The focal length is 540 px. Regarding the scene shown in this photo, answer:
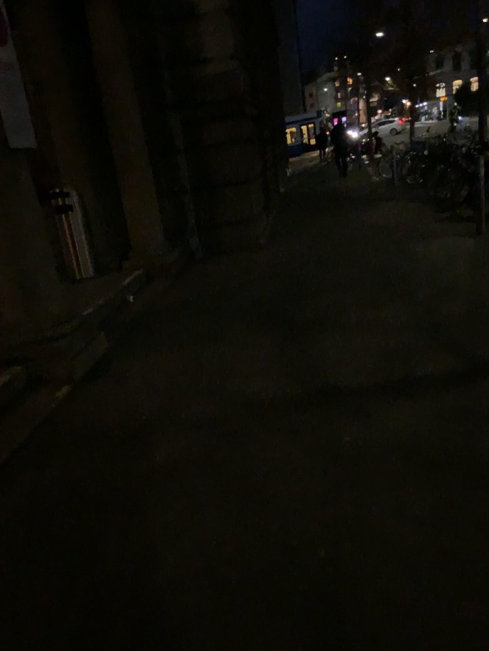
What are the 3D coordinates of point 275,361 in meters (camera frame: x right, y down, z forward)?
(0.21, 0.29, 3.64)

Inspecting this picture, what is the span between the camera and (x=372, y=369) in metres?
3.36

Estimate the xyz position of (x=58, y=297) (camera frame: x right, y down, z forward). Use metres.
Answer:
(-1.32, -0.15, 3.85)

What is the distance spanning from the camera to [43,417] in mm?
3234

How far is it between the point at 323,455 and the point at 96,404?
1.52m

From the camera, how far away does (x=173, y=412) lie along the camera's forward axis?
3121 mm

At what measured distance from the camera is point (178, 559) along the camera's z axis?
1994mm

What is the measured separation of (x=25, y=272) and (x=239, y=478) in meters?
2.14

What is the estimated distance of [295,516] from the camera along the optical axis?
215 centimetres

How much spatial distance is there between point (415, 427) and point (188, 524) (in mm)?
1208

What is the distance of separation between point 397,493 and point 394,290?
286 centimetres

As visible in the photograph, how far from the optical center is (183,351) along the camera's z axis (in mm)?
4020

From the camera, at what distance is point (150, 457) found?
268 centimetres

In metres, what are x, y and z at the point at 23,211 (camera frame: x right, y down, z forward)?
(-1.44, -0.70, 3.53)

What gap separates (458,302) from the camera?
4250 mm

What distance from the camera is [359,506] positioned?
2160mm

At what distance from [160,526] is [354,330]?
2.28 meters
